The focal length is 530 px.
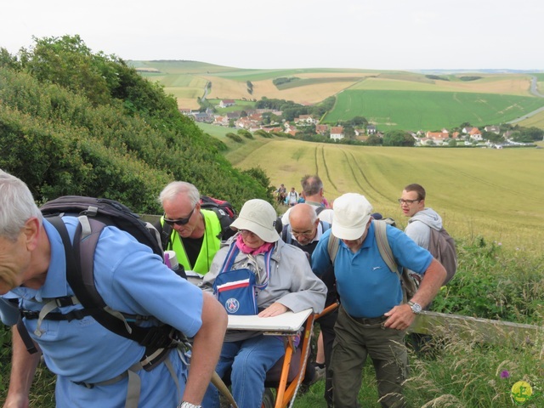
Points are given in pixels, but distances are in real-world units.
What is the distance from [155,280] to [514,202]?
4718cm

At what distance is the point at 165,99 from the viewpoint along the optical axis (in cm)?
1595

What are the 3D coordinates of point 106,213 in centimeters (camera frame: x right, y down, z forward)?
(-64, 4, 205)

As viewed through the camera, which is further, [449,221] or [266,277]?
[449,221]

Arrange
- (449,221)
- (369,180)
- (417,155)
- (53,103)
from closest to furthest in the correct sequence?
(53,103), (449,221), (369,180), (417,155)

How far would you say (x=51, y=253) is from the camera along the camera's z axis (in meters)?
1.83

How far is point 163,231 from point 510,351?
280 cm

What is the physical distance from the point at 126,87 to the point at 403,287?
13.2 meters

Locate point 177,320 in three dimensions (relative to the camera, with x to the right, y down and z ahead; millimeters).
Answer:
(-335, 410, 1868)

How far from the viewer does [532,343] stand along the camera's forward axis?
3.72 meters

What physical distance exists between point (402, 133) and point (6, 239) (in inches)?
3046

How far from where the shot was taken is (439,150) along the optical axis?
222 feet

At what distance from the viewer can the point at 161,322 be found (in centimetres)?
208

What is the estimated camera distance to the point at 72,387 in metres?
2.14

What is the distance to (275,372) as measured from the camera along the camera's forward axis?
3604mm

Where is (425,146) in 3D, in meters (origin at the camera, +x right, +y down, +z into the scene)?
(21.24, -7.94, 73.19)

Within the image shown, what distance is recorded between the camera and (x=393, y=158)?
59750 mm

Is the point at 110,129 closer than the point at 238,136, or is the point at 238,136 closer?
the point at 110,129

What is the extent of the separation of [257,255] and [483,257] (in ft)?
14.8

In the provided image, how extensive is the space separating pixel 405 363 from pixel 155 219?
11.6ft

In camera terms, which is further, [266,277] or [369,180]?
[369,180]

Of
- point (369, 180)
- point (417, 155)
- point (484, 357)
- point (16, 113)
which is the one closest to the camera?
point (484, 357)

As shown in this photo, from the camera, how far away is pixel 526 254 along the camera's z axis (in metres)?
7.80
